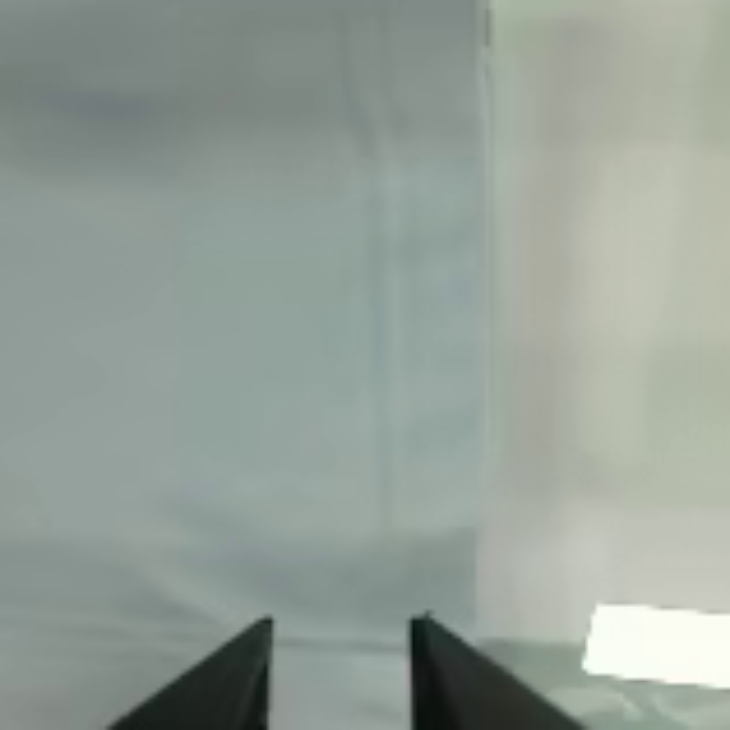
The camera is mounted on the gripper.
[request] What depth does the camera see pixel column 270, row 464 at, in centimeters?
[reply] 23.6 cm.
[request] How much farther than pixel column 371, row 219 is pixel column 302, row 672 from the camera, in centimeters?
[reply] 5.1 cm.
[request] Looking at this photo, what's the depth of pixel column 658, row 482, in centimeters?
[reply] 22.9 cm.
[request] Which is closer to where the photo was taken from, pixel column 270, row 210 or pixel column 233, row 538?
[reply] Pixel column 270, row 210.
